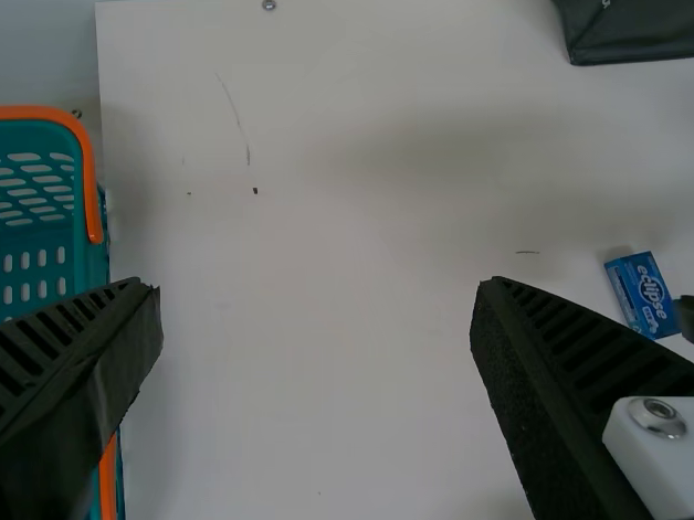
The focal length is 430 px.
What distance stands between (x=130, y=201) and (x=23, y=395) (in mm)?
343

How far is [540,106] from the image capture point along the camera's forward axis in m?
0.443

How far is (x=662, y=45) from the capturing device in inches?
17.76

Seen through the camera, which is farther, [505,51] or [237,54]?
[505,51]

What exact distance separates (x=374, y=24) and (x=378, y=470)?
16.96 inches

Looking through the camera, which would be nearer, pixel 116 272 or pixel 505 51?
pixel 116 272

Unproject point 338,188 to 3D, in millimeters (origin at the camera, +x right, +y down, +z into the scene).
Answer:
(-8, -67, 399)

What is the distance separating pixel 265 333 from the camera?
0.359m

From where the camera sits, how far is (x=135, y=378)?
0.323 ft

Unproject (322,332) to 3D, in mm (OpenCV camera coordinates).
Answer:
(-21, 61, 364)

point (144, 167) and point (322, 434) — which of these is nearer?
point (322, 434)

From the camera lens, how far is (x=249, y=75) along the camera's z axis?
420mm

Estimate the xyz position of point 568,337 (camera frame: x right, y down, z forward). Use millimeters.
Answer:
(45, 16, 88)

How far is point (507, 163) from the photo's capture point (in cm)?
42.2

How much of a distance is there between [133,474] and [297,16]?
0.448m

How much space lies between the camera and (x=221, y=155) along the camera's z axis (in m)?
0.396

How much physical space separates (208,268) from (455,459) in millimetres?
258

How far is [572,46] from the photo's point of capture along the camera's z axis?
44.6 cm

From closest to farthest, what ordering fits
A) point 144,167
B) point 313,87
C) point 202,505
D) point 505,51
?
point 202,505, point 144,167, point 313,87, point 505,51

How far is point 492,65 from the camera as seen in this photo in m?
0.451

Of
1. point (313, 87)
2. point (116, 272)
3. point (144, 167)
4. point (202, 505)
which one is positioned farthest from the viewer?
point (313, 87)

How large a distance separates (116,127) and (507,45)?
0.408 metres

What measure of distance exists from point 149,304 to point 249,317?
26.2 centimetres
